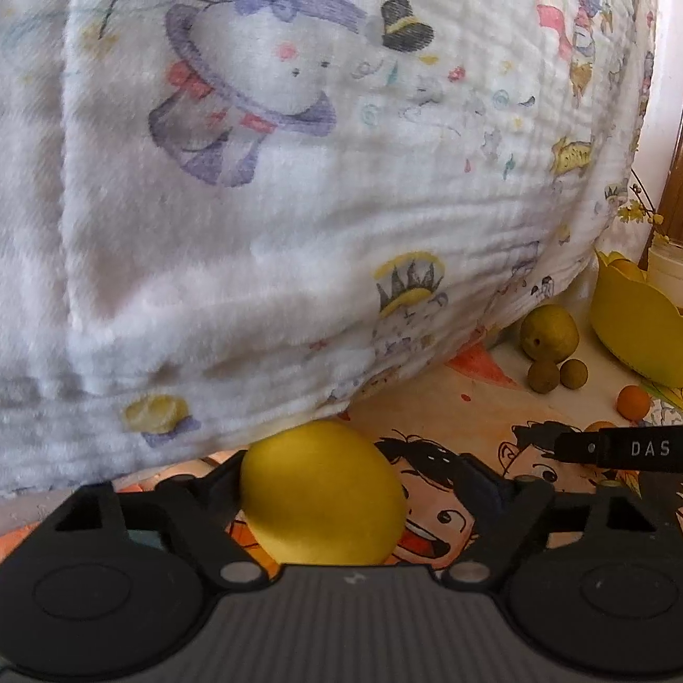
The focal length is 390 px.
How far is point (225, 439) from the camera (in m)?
0.101
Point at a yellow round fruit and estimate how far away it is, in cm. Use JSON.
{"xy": [321, 494], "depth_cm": 10.9}
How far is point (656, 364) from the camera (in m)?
0.323
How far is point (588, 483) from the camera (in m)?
0.204
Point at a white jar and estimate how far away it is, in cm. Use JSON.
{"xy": [677, 266], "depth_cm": 29.1}
